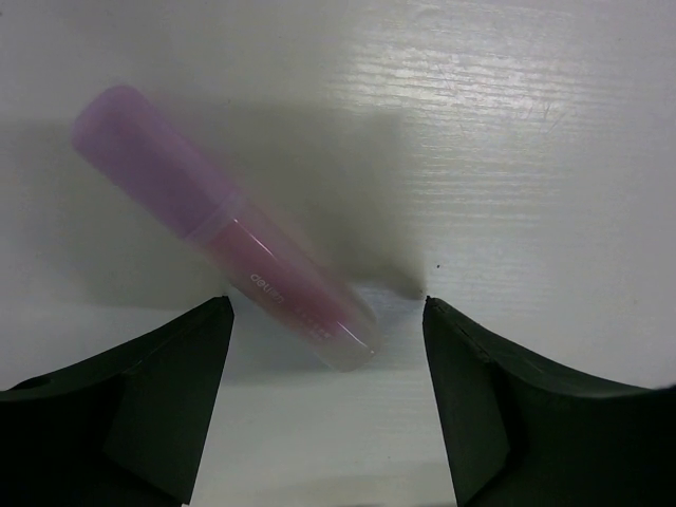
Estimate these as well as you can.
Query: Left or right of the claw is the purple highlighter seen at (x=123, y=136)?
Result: left
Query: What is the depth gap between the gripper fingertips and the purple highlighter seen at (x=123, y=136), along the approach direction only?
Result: 14 millimetres
